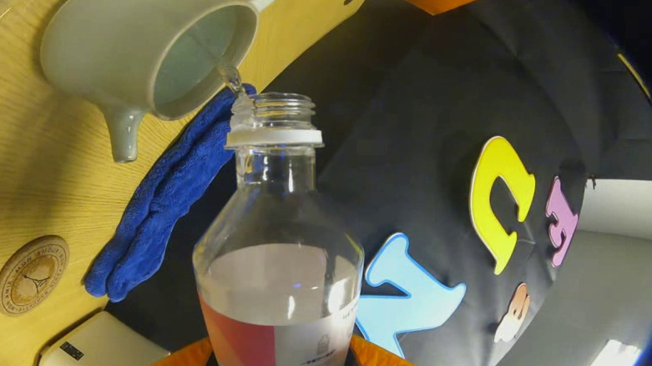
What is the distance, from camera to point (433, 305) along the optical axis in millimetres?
493

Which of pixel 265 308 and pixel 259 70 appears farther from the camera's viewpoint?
pixel 259 70

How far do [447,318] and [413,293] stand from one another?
147 millimetres

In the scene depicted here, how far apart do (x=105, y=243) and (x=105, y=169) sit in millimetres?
125

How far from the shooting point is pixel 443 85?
0.531m

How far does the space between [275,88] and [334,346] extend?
0.450 metres

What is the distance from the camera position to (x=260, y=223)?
0.238 ft

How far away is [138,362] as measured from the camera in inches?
7.24

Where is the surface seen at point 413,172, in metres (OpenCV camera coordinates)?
(0.165, -0.027, 0.477)

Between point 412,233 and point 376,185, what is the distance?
0.126 metres

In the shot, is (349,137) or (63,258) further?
(349,137)

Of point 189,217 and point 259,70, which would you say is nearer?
point 259,70

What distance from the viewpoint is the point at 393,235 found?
1.497 ft

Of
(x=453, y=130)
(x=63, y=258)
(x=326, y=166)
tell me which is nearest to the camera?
(x=63, y=258)

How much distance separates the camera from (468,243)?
20.40 inches

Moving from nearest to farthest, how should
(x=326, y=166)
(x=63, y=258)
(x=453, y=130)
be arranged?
(x=63, y=258), (x=326, y=166), (x=453, y=130)

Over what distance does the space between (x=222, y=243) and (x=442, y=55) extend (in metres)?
0.715

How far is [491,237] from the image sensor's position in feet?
1.768

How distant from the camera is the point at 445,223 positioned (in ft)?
1.619

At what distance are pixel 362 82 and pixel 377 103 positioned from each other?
0.057m

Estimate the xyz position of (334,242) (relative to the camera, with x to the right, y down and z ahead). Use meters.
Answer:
(0.003, 0.020, 0.077)

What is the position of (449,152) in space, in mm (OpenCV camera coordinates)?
(258, -80, 504)

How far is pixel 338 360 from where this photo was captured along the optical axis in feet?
0.261
